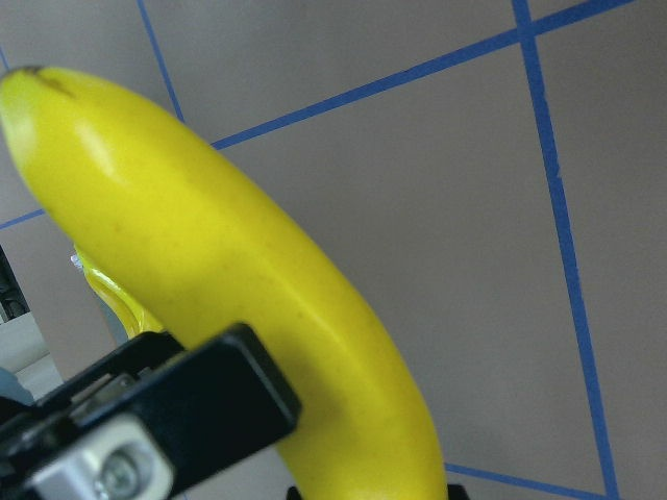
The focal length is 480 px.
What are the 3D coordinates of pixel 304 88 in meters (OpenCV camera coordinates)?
(-0.028, -0.153, 0.458)

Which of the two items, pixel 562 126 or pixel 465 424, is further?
pixel 465 424

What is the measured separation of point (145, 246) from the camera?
4.08 inches

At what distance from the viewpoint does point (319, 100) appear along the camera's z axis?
0.454 m

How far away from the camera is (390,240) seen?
462 mm

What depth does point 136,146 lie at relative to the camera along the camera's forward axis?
102mm

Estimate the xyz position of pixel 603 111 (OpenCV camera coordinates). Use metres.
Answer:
(0.181, -0.092, 0.322)

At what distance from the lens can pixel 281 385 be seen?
0.094 metres

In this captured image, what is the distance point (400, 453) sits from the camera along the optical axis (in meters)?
0.111

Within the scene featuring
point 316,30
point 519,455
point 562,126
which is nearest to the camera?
point 562,126

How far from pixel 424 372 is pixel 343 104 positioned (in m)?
0.278

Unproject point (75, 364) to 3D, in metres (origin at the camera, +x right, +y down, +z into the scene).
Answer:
(-0.591, 0.265, 1.099)

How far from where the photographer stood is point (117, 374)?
149 mm

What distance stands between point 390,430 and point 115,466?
0.186 ft

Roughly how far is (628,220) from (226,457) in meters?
0.340

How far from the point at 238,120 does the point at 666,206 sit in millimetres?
401

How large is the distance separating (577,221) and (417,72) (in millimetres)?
170

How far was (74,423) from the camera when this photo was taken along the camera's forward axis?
9.5 cm

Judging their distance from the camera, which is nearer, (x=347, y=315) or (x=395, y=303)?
(x=347, y=315)

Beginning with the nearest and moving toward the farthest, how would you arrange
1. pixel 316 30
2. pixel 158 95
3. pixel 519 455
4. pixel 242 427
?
pixel 242 427 < pixel 316 30 < pixel 519 455 < pixel 158 95

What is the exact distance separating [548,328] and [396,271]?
14.4 centimetres

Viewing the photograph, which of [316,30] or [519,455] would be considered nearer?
[316,30]

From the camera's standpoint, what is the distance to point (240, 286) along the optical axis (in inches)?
4.10
